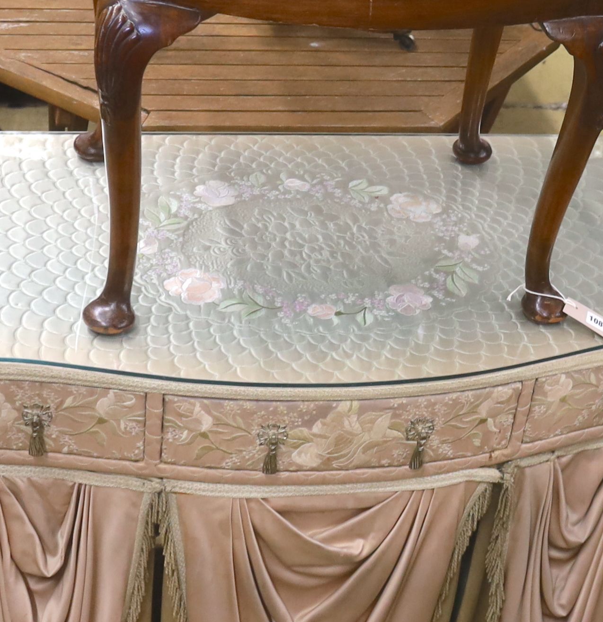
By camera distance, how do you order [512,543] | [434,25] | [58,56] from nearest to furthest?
[434,25] < [512,543] < [58,56]

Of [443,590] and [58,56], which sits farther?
[58,56]

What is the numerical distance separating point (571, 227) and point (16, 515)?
1006mm

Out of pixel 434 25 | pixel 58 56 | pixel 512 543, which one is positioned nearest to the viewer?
pixel 434 25

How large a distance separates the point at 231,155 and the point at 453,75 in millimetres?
667

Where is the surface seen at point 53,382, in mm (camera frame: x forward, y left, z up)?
(1593, 326, -94)

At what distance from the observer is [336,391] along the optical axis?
1635 mm

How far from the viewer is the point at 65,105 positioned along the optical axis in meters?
2.28

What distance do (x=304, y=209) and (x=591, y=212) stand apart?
49 cm

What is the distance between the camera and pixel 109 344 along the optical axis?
5.38 ft

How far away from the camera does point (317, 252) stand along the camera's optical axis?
1895 millimetres

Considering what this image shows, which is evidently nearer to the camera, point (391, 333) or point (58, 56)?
point (391, 333)

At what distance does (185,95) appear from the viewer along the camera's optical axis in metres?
2.37

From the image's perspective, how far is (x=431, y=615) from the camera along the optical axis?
180cm

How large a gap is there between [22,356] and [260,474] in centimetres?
36

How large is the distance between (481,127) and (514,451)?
42.7 inches

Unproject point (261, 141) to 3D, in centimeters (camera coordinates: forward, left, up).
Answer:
(212, 7, 29)

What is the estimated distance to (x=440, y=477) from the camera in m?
1.73

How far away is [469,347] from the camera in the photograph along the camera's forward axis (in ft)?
5.67

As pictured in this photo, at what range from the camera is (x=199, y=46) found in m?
2.56

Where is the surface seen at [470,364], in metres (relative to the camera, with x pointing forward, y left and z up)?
(1.70, -0.24, -0.08)

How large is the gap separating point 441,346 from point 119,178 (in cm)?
51

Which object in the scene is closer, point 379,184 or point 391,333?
point 391,333
